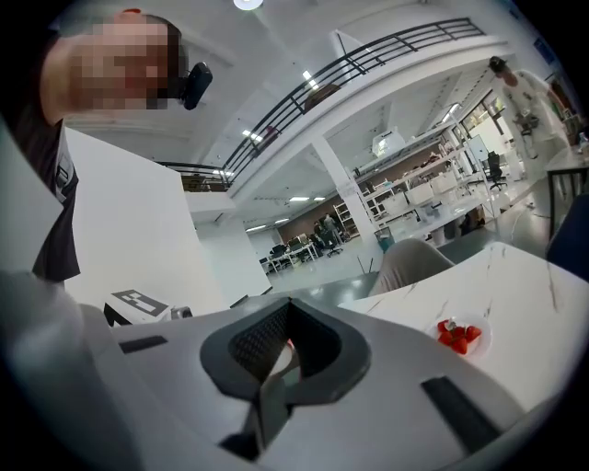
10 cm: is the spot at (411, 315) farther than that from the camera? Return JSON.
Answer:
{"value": true}
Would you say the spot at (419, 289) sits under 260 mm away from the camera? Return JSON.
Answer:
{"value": false}
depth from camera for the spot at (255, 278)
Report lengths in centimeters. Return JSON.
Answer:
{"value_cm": 445.6}
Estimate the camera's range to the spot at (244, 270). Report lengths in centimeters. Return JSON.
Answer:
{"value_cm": 425.5}
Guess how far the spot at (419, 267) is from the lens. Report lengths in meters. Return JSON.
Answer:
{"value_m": 0.572}
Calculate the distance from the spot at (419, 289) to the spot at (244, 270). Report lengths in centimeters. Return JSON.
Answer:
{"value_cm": 451.9}
